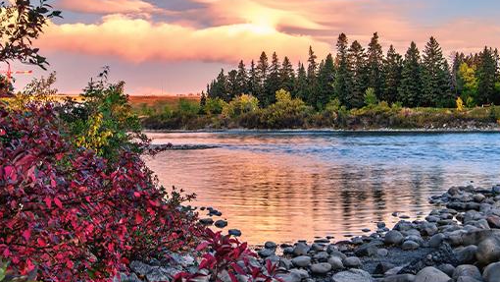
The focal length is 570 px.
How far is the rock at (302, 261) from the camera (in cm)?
1133.6
